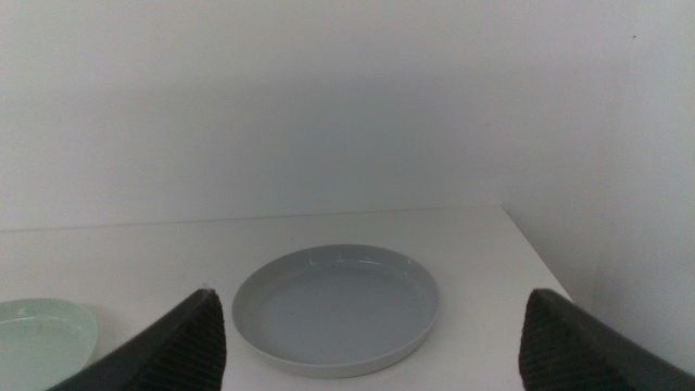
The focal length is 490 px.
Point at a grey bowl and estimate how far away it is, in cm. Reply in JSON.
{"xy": [338, 307], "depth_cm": 45.9}
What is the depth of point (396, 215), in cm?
65.4
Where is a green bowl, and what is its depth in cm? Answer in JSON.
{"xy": [39, 337], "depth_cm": 43.8}
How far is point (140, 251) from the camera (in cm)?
59.0
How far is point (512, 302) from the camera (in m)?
0.463
